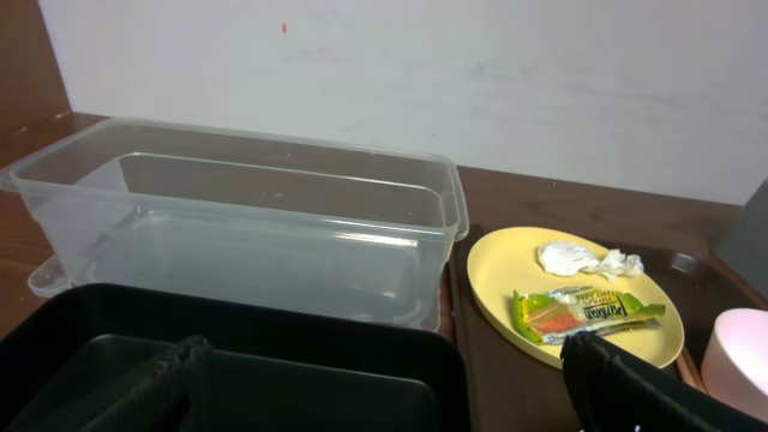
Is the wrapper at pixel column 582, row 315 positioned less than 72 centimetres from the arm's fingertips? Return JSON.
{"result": true}
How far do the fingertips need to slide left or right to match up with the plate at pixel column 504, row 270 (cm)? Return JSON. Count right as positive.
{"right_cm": 11.7}
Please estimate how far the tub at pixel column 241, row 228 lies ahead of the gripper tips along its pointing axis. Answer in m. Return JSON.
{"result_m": 0.171}
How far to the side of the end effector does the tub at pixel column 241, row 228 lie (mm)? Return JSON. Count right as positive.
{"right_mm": -102}
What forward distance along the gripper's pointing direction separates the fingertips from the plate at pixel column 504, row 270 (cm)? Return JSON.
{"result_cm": 25.5}
